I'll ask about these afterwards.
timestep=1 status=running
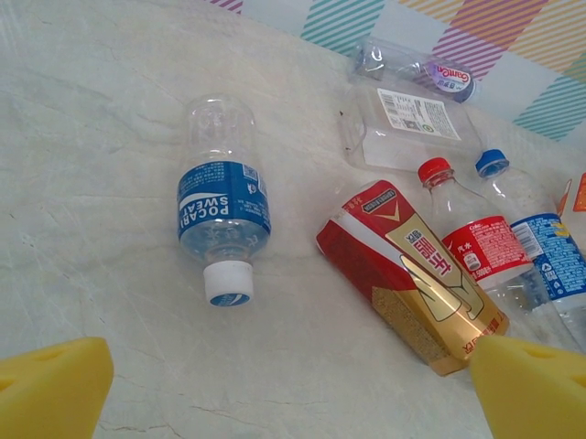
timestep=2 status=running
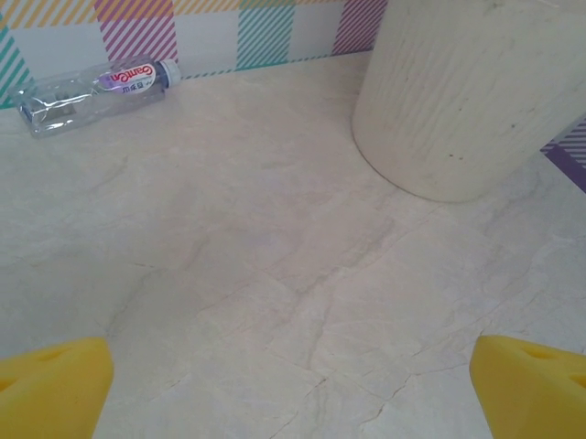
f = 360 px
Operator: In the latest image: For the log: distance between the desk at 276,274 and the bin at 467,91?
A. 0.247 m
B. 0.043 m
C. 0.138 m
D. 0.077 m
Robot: A.
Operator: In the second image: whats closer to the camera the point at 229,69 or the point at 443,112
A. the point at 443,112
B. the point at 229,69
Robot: A.
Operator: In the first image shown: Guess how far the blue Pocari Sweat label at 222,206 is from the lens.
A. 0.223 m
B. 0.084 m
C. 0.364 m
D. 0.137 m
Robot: A.
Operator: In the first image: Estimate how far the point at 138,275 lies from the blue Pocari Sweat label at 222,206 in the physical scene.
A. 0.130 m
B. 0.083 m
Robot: B.
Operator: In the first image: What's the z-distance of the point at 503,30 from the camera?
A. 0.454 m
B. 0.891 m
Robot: A.
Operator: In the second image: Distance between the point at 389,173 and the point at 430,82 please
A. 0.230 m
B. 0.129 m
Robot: B.
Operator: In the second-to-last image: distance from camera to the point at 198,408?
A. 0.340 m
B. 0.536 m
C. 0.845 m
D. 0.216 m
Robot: D.
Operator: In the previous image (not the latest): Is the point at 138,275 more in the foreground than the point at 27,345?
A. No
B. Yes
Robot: A.
